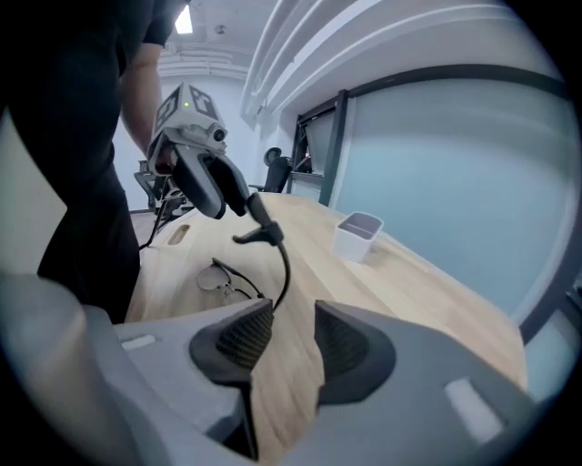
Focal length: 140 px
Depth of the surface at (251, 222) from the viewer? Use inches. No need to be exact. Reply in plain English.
It's about 17 inches away.
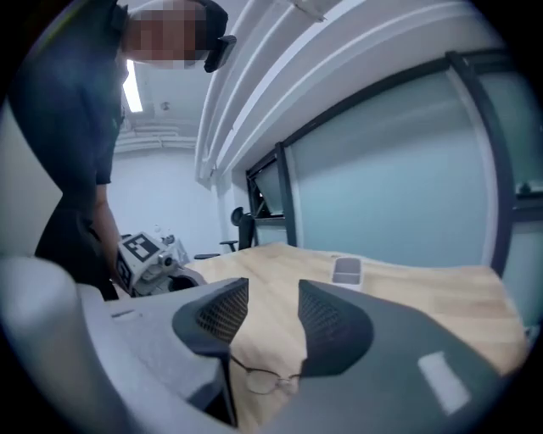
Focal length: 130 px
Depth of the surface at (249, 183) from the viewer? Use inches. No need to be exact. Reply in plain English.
It's about 88 inches away.
